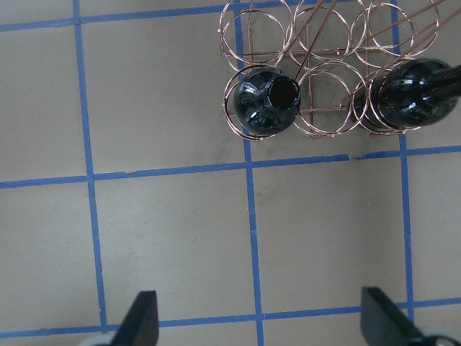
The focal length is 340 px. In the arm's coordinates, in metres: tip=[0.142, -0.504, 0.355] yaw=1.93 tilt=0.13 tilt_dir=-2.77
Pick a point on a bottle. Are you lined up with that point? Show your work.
Bottle: at (268, 95)
Going straight down, the gripper lands at: (241, 213)
Offset right in the picture ≈ 0.019 m
Offset up in the picture ≈ 0.118 m
Picture right, in the arm's axes = (cos(yaw), sin(yaw)) = (cos(1.93), sin(1.93)) = (-0.352, 0.936)
Picture up, in the arm's axes = (-sin(yaw), cos(yaw)) = (-0.936, -0.352)
Move = offset right × picture right + offset up × picture up = 0.019 × (-0.352, 0.936) + 0.118 × (-0.936, -0.352) = (-0.117, -0.024) m
Goal = tip + move = (0.142, -0.504) + (-0.117, -0.024) = (0.025, -0.528) m
Distance to move = √((-0.117)² + (-0.024)²) = 0.119 m
Lined up (within 0.02 m)? 0.119 ≥ 0.02, so no
